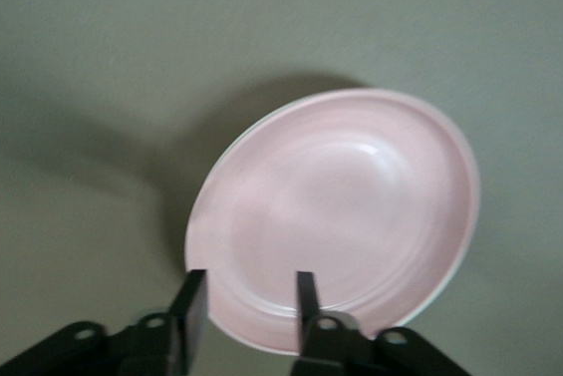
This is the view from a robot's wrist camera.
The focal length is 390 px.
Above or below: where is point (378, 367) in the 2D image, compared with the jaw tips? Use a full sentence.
In the 2D image, point (378, 367) is below the jaw tips.

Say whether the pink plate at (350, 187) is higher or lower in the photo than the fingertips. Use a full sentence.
The pink plate at (350, 187) is higher in the photo.

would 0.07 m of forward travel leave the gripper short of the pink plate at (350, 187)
Yes.

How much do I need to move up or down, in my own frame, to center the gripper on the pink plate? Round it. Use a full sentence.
In the eye-in-hand camera, the up/down gap between the gripper's aim and the pink plate is 0.04 m up.

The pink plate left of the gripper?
No.

